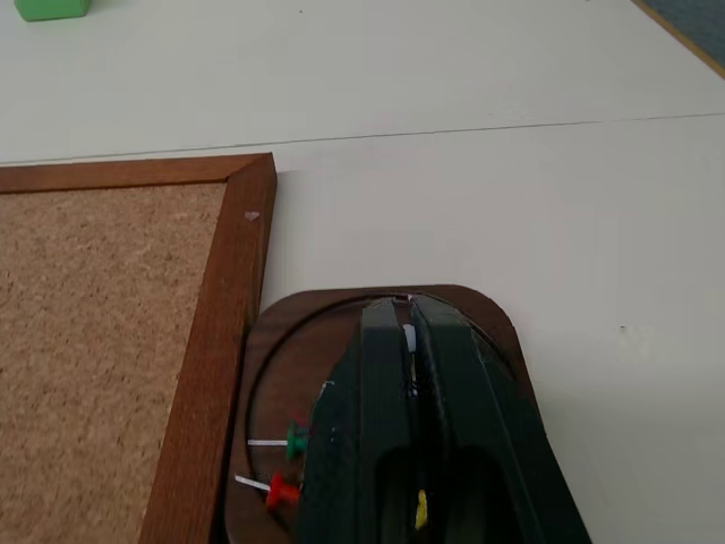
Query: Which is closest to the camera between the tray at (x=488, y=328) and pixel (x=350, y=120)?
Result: the tray at (x=488, y=328)
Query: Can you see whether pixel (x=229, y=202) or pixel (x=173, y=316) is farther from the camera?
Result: pixel (x=229, y=202)
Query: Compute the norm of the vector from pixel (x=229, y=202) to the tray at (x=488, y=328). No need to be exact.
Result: about 12 cm
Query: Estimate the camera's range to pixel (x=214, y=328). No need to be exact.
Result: about 15 cm
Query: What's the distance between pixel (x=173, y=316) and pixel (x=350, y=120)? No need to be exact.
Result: about 16 cm
